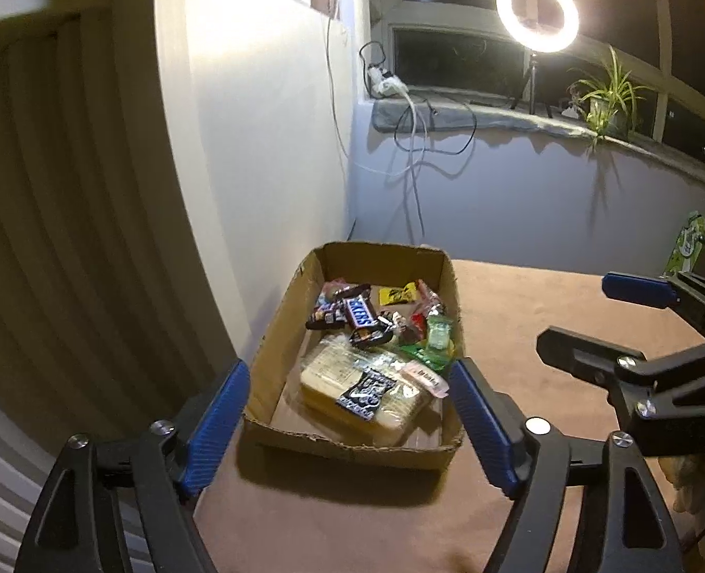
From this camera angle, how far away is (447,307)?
34.1 cm

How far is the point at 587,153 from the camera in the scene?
0.63 meters

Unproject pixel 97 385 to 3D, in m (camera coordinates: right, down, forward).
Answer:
(-0.238, 0.096, 0.218)

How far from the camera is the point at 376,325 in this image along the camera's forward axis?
0.28 meters

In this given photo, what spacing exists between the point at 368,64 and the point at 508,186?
0.53 metres

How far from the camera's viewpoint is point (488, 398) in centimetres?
8.7

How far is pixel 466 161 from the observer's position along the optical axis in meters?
0.73

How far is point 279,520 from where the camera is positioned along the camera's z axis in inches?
7.47

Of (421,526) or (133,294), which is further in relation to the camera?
(133,294)

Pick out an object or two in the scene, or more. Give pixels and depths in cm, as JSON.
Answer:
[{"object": "brown table", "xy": [512, 347], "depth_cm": 32.4}, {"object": "cardboard box", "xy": [273, 347], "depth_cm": 27.6}, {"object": "chocolate bar", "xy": [360, 315], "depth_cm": 29.6}, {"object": "black packet", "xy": [369, 393], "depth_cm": 22.6}]

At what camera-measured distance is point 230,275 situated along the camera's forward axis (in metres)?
0.25

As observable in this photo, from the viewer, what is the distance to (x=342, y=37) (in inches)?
20.13

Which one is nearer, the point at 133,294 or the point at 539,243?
the point at 133,294

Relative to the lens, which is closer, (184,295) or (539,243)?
(184,295)

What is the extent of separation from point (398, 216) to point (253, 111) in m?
0.64

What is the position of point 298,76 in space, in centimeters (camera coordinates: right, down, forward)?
(-7.1, -27.3, 34.9)

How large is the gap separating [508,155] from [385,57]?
0.89m

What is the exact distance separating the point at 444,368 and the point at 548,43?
0.96m
